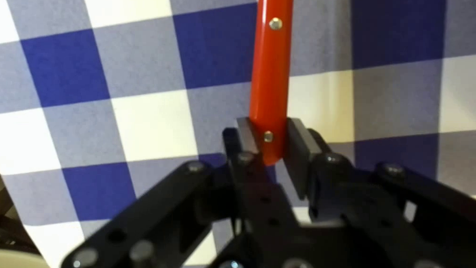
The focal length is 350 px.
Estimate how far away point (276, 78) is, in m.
0.153
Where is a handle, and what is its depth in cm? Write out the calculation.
Location: (272, 64)
Endpoints: (253, 68), (288, 70)
Size in the image = √((288 − 253)² + (70 − 68)²) = 35 px
True size ≈ 1.6 cm
Distance = focal length × true size / size in the image = 350 × 1.6 / 35 = 16.0 cm
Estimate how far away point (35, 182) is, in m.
0.231
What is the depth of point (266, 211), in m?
0.093
